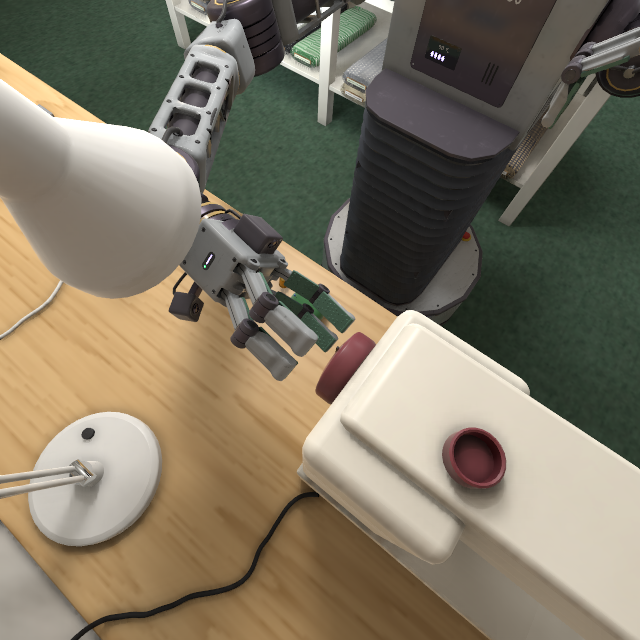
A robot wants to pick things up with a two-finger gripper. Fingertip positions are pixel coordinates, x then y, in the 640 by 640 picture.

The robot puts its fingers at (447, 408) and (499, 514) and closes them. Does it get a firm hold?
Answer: Yes

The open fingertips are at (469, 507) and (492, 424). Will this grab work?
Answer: Yes

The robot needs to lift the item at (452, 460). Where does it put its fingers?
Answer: [[455, 414], [486, 507]]

